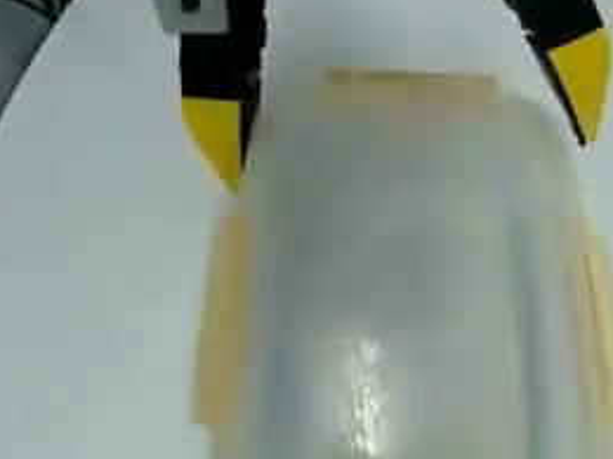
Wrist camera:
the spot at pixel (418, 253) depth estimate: 208 millimetres
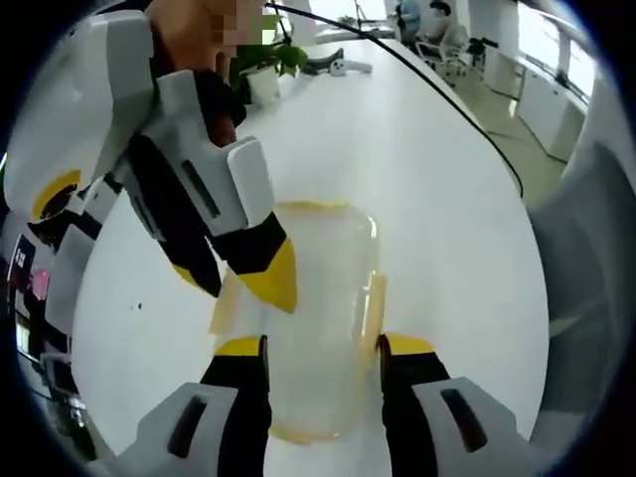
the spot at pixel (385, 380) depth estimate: 70 millimetres
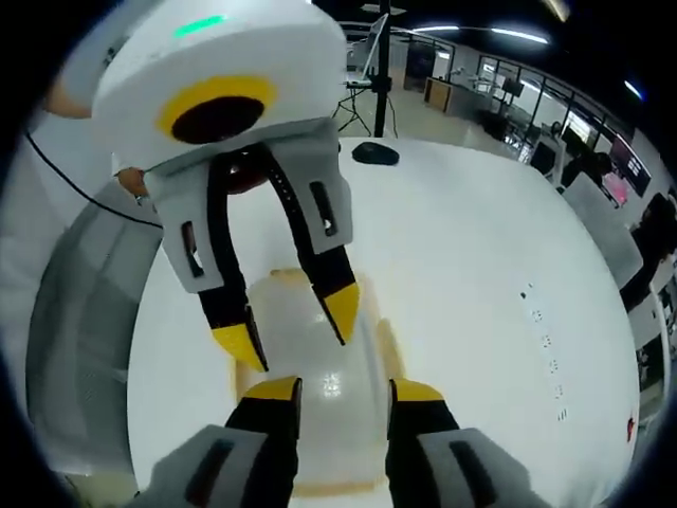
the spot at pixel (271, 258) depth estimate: 288 millimetres
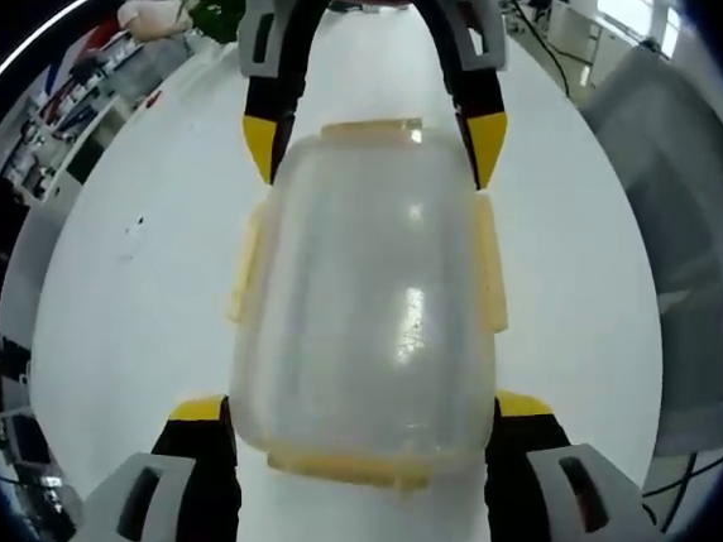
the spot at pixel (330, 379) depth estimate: 131 millimetres
